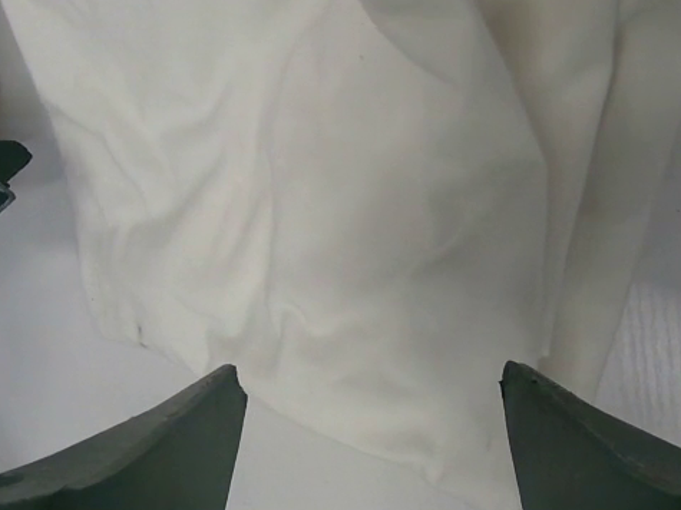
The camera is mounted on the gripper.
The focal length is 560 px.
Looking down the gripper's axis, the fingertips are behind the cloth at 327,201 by 3.0 inches.
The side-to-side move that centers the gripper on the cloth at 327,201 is 0.7 inches to the left.
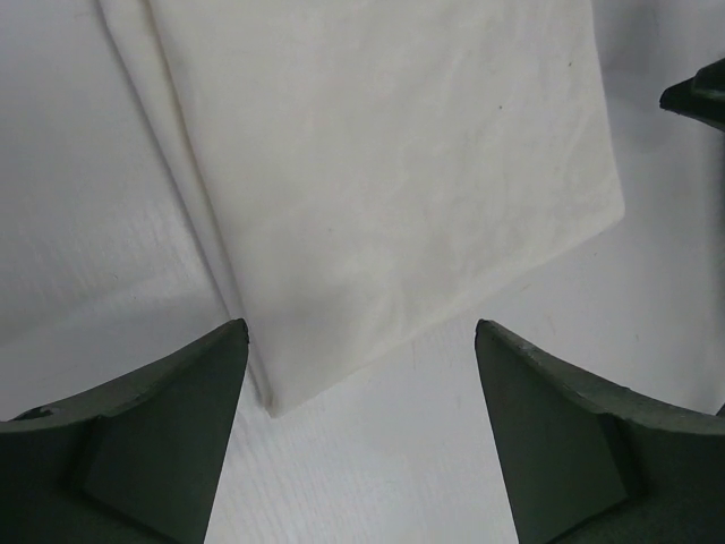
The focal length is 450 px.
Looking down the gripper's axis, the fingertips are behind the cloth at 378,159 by 3.2 inches.
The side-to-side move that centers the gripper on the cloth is 0.3 inches to the right.
